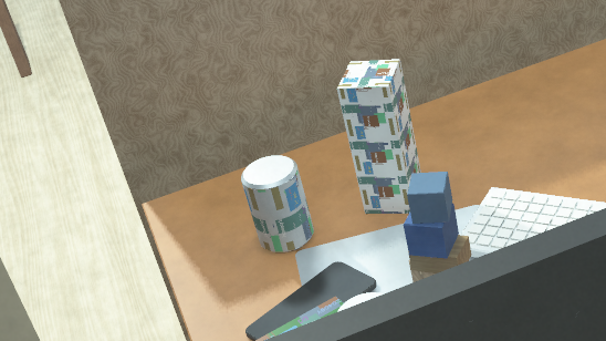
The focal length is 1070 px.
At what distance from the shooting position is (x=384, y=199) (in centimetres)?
140.9

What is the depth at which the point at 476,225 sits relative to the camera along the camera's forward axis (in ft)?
4.37

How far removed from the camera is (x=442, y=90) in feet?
5.85

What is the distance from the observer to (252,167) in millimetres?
1381

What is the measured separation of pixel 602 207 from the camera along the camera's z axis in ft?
4.28

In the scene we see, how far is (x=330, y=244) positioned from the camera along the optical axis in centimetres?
139.3

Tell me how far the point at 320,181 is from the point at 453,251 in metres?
0.41

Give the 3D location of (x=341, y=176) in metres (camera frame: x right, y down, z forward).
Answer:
(0.054, 0.009, 1.522)

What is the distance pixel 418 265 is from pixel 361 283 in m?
0.14

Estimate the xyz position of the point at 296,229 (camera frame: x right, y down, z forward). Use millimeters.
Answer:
(-8, 77, 1382)

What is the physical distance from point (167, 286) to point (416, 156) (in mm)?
572

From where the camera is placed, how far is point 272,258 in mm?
1396

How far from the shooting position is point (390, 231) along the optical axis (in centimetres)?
138.7

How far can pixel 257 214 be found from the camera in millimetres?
1373

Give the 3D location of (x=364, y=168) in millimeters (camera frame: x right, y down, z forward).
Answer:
(80, -2, 1389)
